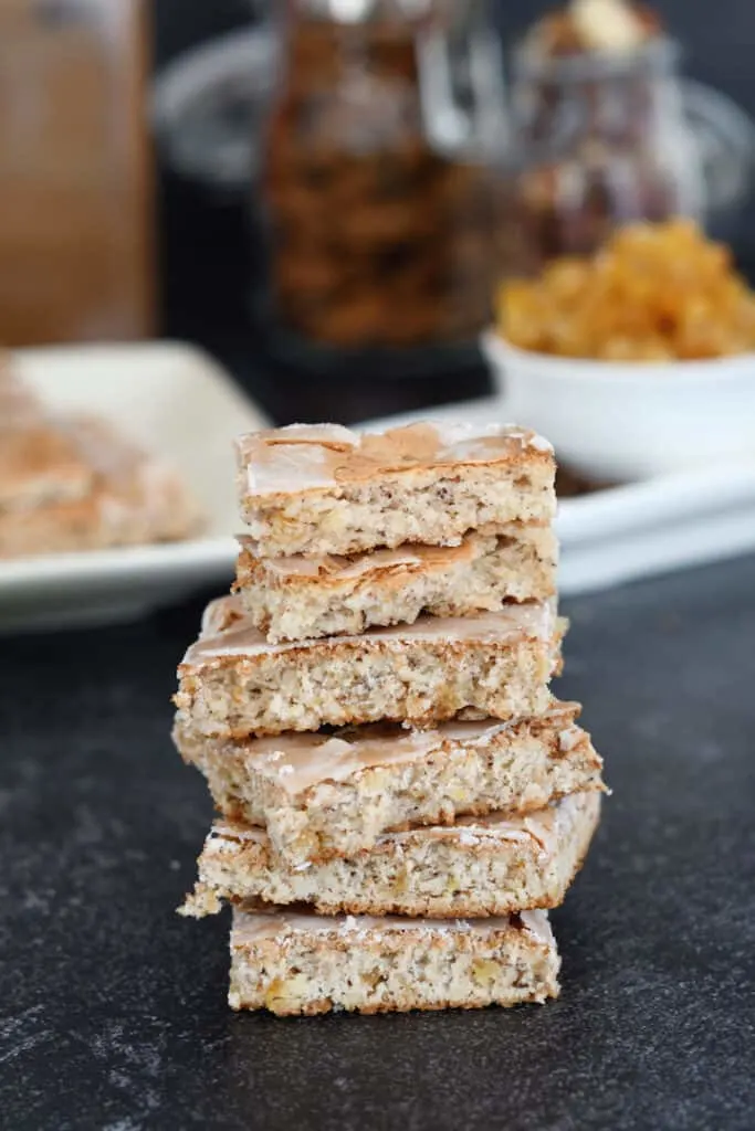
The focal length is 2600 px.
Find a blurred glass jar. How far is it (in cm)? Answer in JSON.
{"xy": [595, 151], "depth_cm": 77.6}
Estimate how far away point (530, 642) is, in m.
0.44
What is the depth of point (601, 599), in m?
0.64
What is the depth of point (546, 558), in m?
0.44
